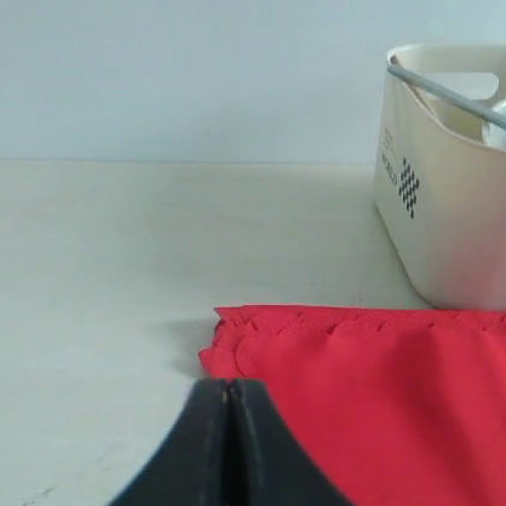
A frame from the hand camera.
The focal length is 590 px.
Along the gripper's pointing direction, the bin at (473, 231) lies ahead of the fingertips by 29 centimetres.
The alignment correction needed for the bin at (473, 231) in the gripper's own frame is 17 centimetres right and 5 centimetres down.
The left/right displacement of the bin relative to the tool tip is 17 centimetres right.
